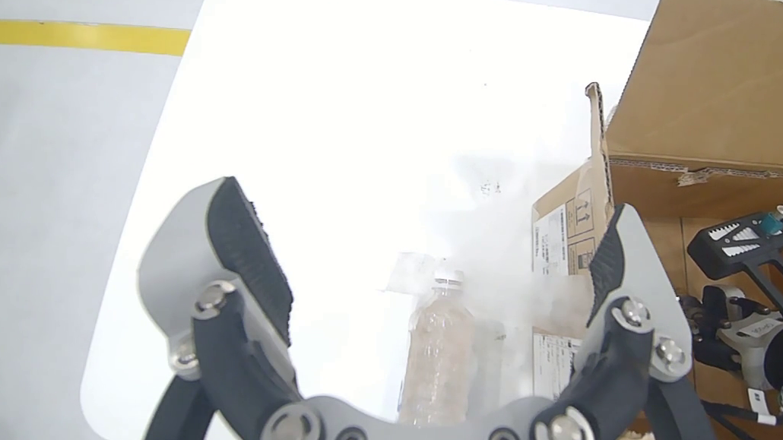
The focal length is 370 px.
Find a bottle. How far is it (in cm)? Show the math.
Position in the image: (439, 371)
Edges: (410, 344), (473, 352)
Apparent span = √((473 − 410)² + (352 − 344)²) = 64 px
True span ≈ 6.4 cm
Depth = focal length × true span / apparent span = 370 × 6.4 / 64 = 37.0 cm
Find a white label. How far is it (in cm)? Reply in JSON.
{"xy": [554, 352], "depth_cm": 34.2}
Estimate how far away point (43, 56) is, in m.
1.117
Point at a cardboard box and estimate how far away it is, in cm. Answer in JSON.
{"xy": [750, 103], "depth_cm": 24.7}
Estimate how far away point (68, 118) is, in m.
1.068
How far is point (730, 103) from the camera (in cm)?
24.8
